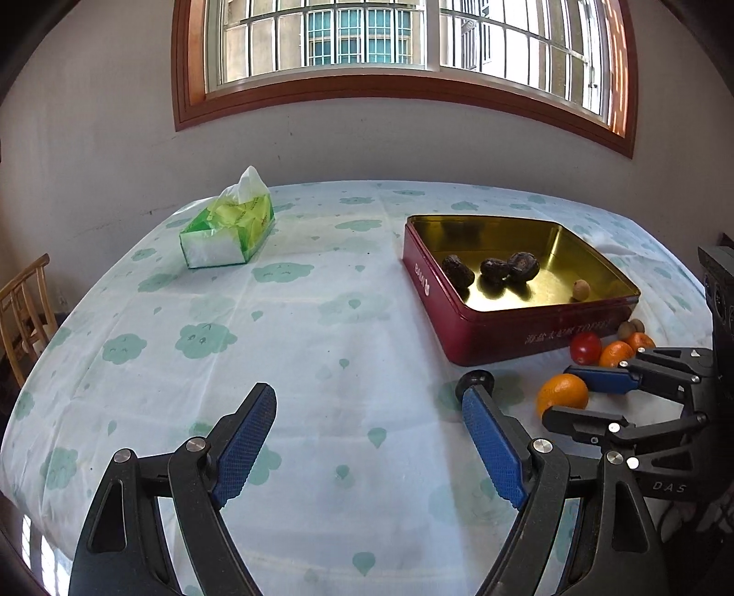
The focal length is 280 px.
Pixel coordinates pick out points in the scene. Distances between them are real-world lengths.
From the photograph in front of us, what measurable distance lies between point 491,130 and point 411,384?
0.763m

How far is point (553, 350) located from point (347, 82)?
733 millimetres

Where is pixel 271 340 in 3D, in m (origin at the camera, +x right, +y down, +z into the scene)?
(-0.080, 0.025, 0.223)

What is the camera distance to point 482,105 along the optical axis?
566 mm

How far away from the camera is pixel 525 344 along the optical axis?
0.195 metres

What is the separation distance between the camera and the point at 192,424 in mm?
157

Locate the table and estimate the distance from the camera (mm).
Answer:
(320, 366), 203 mm

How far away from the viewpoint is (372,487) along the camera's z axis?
0.134m

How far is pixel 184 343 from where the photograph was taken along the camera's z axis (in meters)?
0.218

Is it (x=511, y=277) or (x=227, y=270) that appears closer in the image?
(x=511, y=277)

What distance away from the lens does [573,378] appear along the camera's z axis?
14.7 centimetres

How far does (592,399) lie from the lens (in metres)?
0.164

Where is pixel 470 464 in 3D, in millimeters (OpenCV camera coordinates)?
(61, 91, 141)

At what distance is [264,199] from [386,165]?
44.1cm

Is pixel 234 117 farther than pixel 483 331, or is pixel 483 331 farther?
pixel 234 117

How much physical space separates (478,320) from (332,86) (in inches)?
27.89

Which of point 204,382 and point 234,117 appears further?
point 234,117

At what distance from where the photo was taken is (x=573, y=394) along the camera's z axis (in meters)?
0.140
